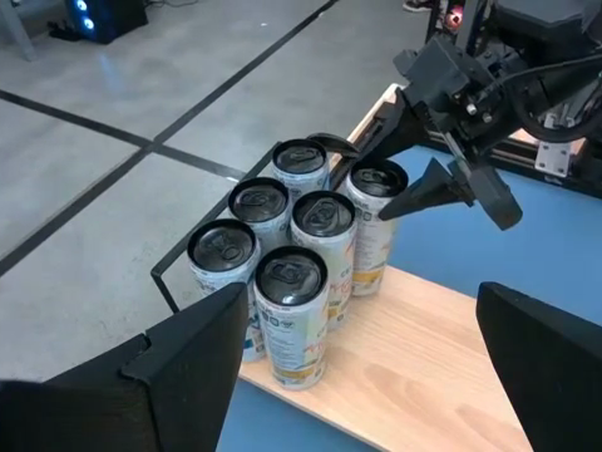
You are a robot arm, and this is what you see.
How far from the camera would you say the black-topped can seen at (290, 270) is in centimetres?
The black-topped can seen at (290, 270) lies at roughly 31.7 centimeters from the camera.
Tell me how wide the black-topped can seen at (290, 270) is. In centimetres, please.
For the black-topped can seen at (290, 270), the width is 5.1 centimeters.
